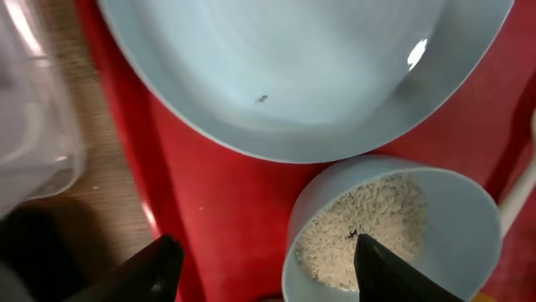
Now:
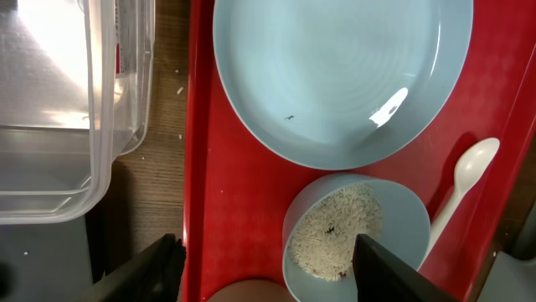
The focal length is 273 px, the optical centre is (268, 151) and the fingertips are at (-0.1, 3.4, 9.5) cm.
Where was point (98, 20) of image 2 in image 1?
out of view
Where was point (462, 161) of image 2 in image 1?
out of view
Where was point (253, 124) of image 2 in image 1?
[209, 120]
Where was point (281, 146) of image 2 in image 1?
[256, 142]
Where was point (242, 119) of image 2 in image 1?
[188, 121]
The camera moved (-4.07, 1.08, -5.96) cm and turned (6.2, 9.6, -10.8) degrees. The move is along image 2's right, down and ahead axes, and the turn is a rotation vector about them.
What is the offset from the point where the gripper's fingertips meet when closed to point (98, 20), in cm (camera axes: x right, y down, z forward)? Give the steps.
Match in image 1: out of view, so can't triangulate
Depth ≈ 8.7 cm
Right of the camera = (x − centre x) × depth / focal length = (98 − 268) × 8.7 / 273 = -5.4 cm
Down from the camera = (y − centre y) × depth / focal length = (20 − 151) × 8.7 / 273 = -4.2 cm
Offset = (right, down, depth) − fingertips = (-5.4, -4.2, 8.7) − (-0.1, 3.4, 9.5) = (-5.3, -7.6, -0.8) cm
Would the fingertips close on that exact spot? no
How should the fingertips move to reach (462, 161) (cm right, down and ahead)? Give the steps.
Match in image 1: out of view, so can't triangulate
Depth ≈ 24.4 cm
Right of the camera ≈ 17.6 cm
Down from the camera ≈ 0.9 cm
Offset = (right, down, depth) − fingertips = (17.6, 0.9, 24.4) − (-0.1, 3.4, 9.5) = (17.7, -2.5, 14.9) cm
Would the fingertips close on that exact spot? no
